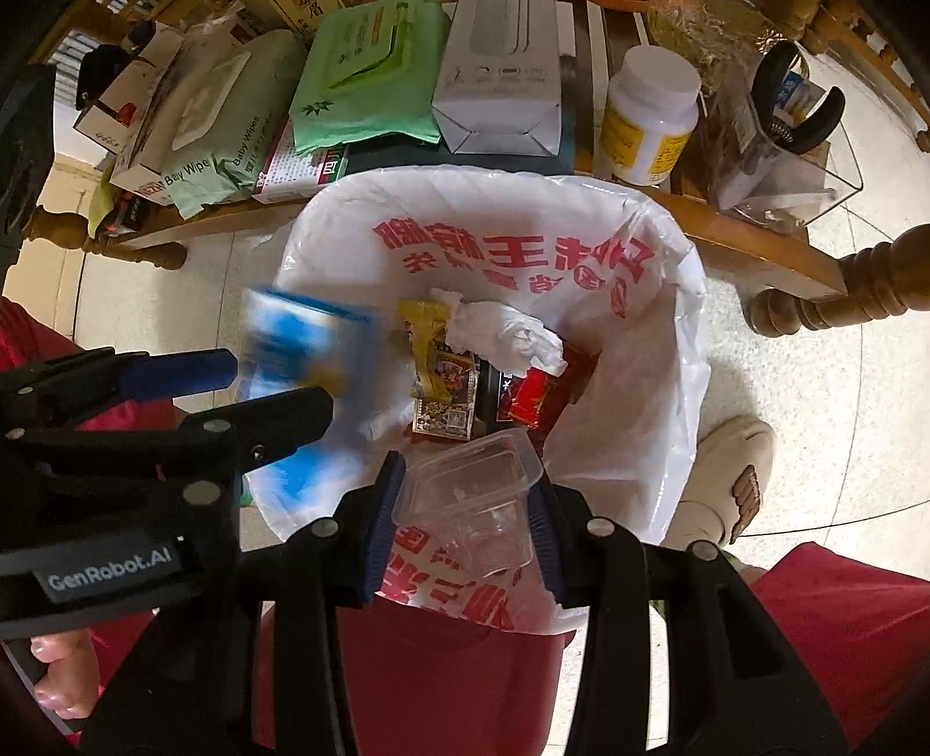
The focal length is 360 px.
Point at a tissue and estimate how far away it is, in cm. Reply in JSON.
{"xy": [511, 339], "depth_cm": 28.0}
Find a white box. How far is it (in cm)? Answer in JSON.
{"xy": [499, 88], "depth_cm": 13.4}
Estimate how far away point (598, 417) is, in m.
0.23
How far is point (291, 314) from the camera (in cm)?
12.9
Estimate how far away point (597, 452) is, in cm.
19.9
